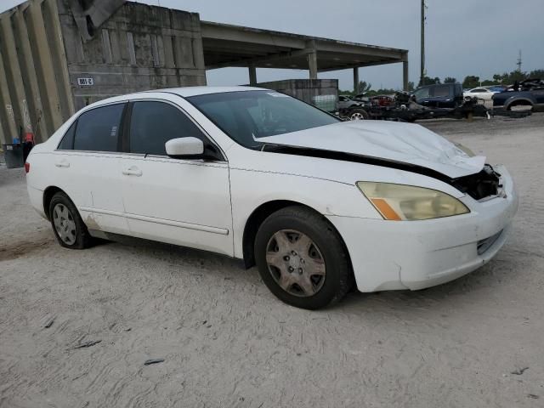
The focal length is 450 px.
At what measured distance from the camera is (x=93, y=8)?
53.4 ft

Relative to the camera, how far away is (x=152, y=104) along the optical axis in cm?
384

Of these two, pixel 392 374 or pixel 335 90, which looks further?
pixel 335 90

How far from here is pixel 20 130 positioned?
16.9m

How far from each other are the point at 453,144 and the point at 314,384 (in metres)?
2.32

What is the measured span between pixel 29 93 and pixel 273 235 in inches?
665

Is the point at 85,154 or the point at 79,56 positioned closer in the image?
the point at 85,154

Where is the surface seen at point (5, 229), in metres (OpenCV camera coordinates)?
(-3.55, 0.35, 5.93)

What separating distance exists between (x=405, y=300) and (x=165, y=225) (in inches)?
76.4

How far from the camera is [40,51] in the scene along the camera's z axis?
1578cm

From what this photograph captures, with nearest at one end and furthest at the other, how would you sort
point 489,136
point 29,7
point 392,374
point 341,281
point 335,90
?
1. point 392,374
2. point 341,281
3. point 489,136
4. point 29,7
5. point 335,90

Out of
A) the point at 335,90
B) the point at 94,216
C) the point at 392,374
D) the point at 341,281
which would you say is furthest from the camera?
the point at 335,90

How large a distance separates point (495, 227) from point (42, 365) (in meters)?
2.88

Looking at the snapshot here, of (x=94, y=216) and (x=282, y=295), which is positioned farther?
(x=94, y=216)

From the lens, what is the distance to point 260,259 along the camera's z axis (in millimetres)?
3109

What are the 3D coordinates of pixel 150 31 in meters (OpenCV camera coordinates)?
(-4.97, -7.04, 18.12)

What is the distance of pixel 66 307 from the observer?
338cm

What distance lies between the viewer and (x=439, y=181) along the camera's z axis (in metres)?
2.68

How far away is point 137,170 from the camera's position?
3746 mm

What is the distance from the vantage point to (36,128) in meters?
16.8

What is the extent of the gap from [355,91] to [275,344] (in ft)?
168

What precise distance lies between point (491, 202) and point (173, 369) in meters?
2.21

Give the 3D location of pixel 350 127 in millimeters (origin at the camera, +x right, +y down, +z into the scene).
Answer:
(643, -622, 3641)
